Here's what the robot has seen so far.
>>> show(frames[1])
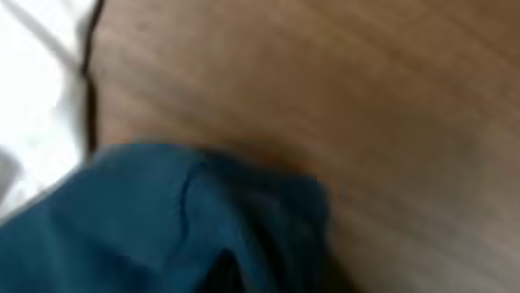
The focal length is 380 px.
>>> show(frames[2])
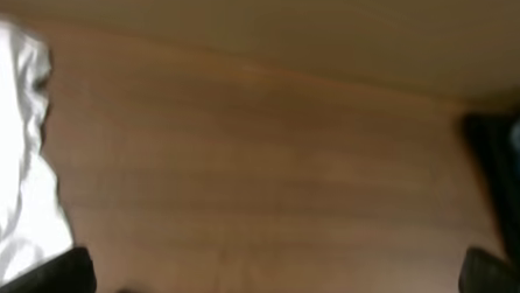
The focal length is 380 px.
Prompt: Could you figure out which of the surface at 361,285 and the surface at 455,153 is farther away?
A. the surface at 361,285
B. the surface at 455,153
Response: B.

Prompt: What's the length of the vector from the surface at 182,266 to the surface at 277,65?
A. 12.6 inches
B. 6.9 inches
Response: A.

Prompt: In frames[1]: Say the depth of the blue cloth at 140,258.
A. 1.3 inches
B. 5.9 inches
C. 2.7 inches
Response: B.

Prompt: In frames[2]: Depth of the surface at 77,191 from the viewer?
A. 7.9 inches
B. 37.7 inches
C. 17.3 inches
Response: C.

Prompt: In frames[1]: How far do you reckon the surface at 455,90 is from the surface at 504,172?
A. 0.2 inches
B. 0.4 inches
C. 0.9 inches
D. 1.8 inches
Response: D.

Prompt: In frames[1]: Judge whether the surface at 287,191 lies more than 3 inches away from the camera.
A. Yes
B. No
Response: A.

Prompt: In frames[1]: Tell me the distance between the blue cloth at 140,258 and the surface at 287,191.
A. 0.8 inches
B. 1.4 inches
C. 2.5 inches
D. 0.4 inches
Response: C.

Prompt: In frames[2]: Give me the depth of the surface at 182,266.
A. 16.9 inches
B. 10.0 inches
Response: A.

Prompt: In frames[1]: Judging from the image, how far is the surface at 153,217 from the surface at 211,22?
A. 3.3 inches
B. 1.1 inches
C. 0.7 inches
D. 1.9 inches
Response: A.

